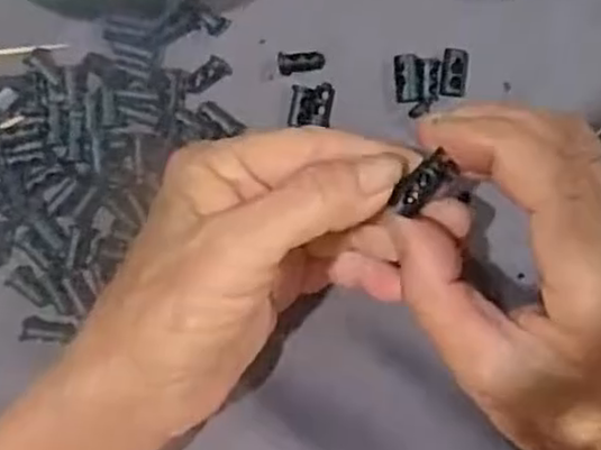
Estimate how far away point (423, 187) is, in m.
0.243
